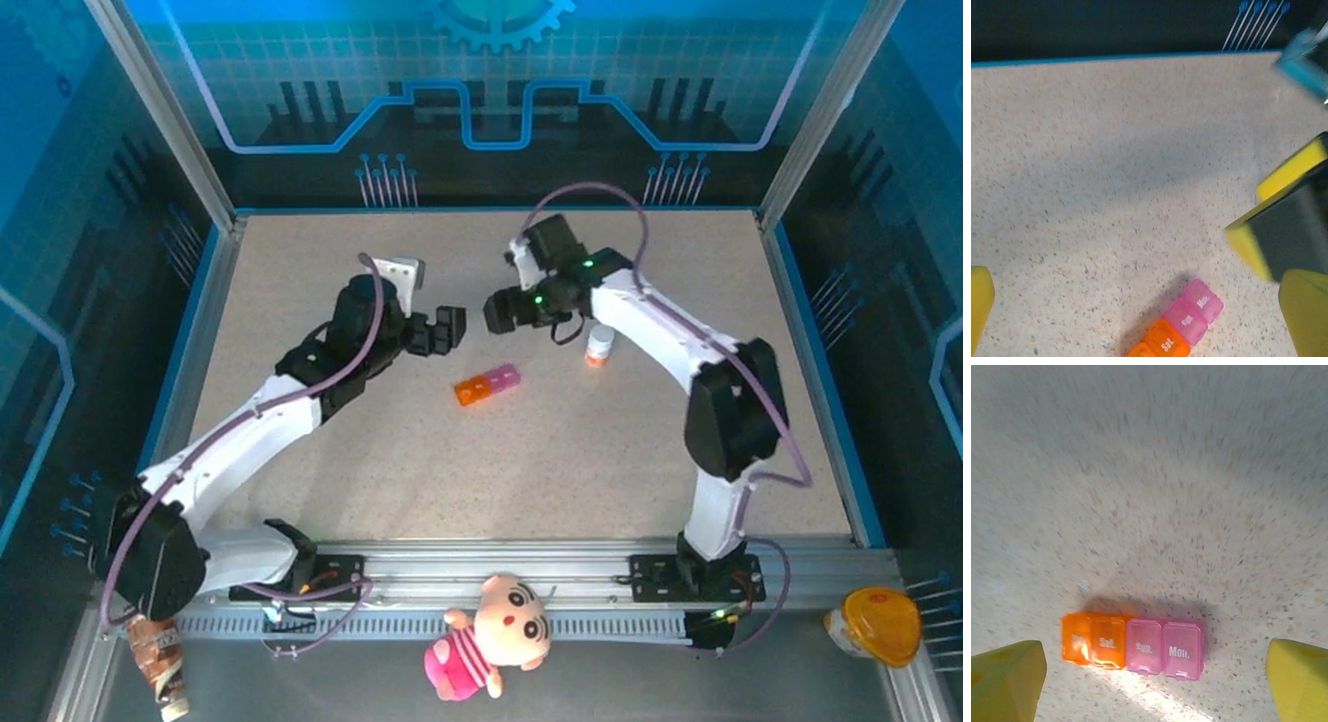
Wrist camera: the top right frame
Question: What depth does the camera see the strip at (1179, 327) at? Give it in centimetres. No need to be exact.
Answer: Roughly 28 centimetres.

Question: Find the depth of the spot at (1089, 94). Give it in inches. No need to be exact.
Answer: Roughly 18 inches.

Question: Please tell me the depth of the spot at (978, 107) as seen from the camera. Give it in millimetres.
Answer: Roughly 388 millimetres.

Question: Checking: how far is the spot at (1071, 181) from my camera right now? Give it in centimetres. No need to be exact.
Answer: Roughly 36 centimetres.

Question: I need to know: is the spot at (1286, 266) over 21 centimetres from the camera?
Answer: No.

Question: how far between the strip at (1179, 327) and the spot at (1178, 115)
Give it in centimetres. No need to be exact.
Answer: Roughly 32 centimetres.

